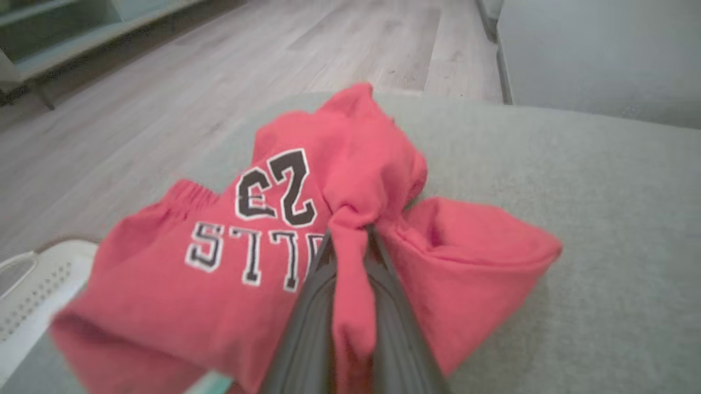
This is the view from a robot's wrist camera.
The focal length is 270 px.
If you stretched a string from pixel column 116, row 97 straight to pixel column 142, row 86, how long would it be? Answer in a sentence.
The distance from pixel column 116, row 97 to pixel column 142, row 86 is 12.1 cm.
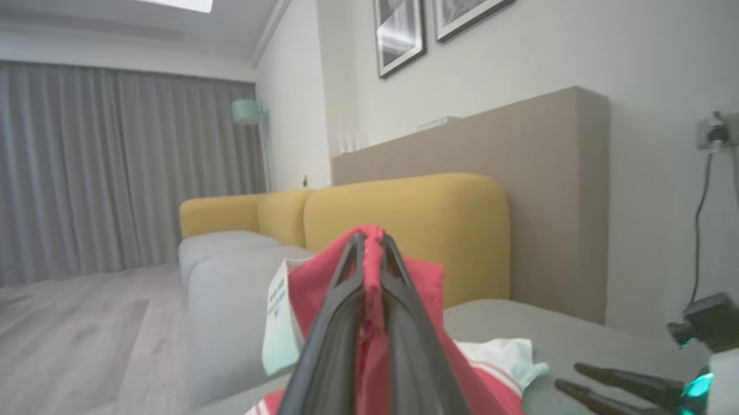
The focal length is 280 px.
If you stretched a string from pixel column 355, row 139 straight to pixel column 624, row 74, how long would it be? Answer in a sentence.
The distance from pixel column 355, row 139 to pixel column 624, row 74 is 154.8 cm.
